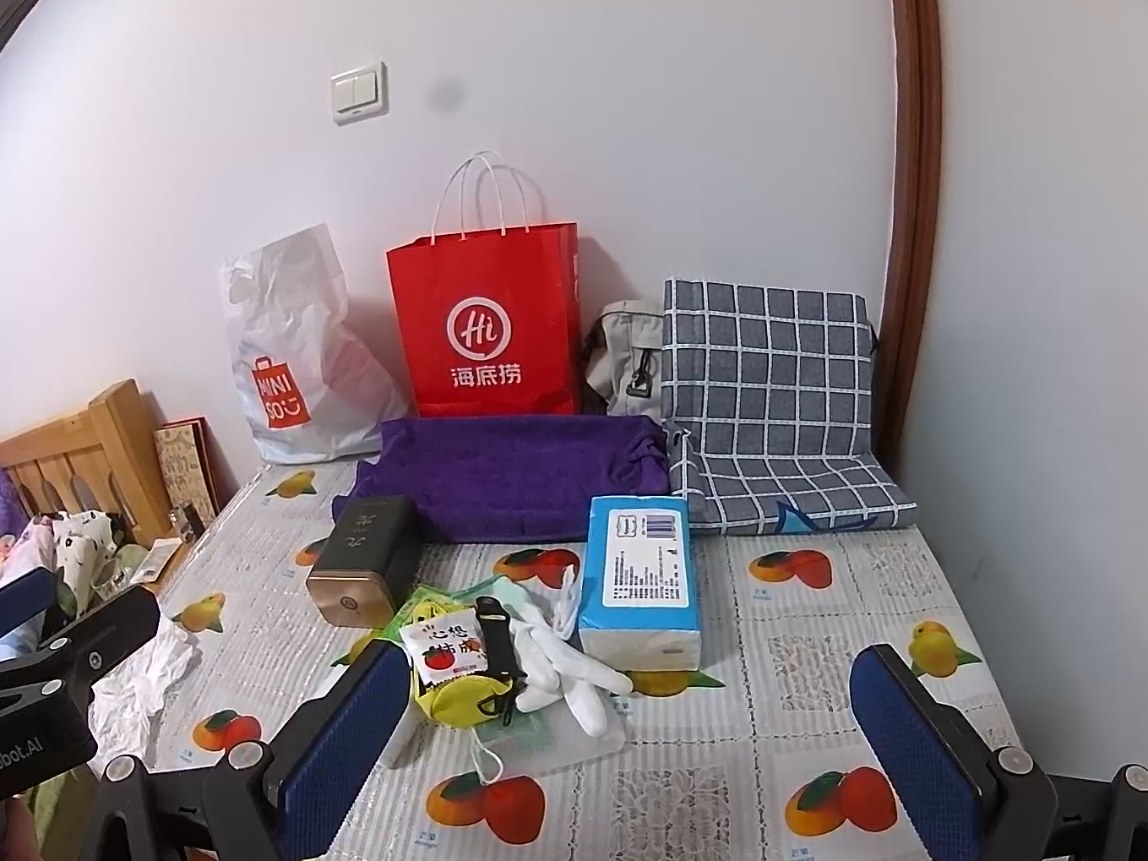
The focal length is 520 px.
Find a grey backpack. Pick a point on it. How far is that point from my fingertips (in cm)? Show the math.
Where the fingertips would meet: pixel (636, 639), depth ≈ 12.9 cm
Grey backpack: pixel (627, 335), depth ≈ 64.1 cm
Ahead = object depth - fingertip depth = 64.1 - 12.9 = 51.2 cm
Right of the fingertips ≈ -0.7 cm
Down from the fingertips ≈ -24.2 cm
Total distance = sqrt(ahead^2 + right^2 + down^2) = sqrt(51.2^2 + (-0.7)^2 + (-24.2)^2) = 56.6 cm
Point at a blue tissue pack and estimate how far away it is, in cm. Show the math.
Pixel: (641, 613)
Opposite edges: (582, 583), (695, 583)
Span in the image = 695 - 582 = 113 px
Actual span ≈ 8.7 cm
Distance from the camera = focal length * actual span / span in the image = 520 * 8.7 / 113 = 40.0 cm
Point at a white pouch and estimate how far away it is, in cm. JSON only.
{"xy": [317, 395], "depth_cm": 56.4}
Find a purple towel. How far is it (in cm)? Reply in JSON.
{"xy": [486, 480], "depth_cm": 60.3}
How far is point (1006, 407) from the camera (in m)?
0.501
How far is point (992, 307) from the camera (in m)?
0.503
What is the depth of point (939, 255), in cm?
59.5
